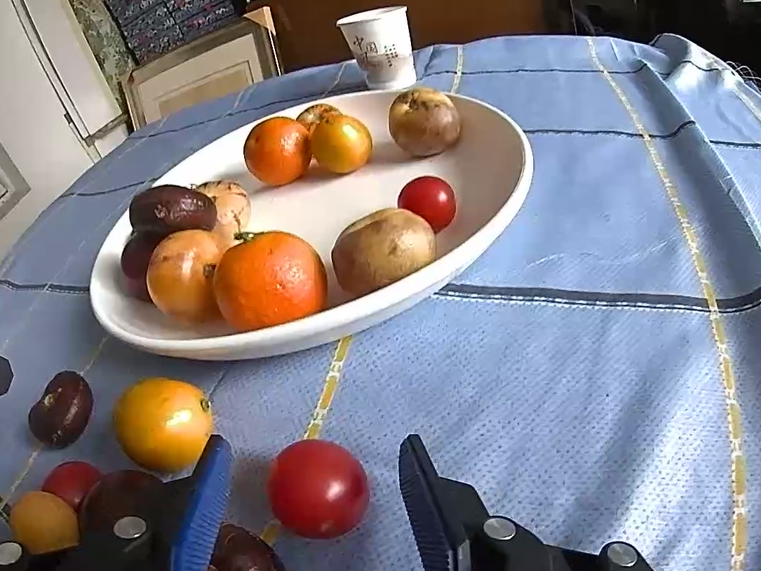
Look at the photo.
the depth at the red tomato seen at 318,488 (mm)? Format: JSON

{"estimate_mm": 115}

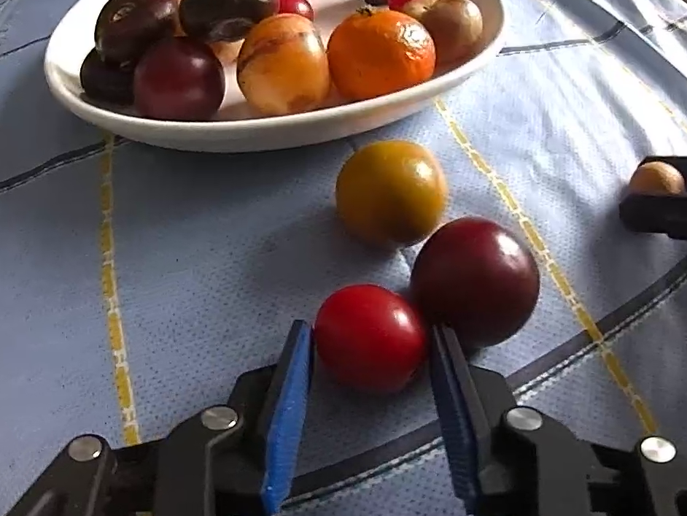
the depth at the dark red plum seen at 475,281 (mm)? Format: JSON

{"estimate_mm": 122}

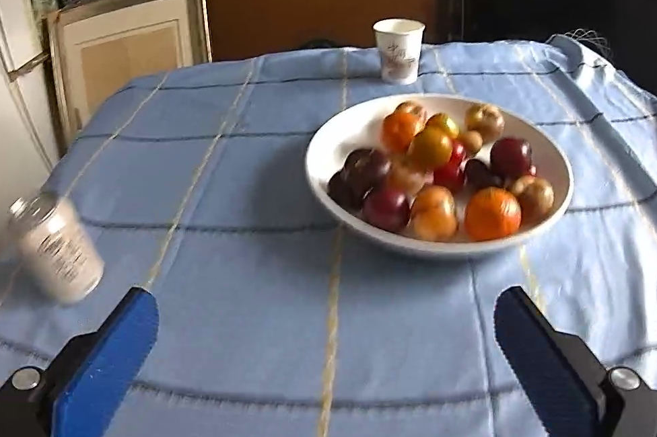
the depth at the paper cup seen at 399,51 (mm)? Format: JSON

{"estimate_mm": 564}

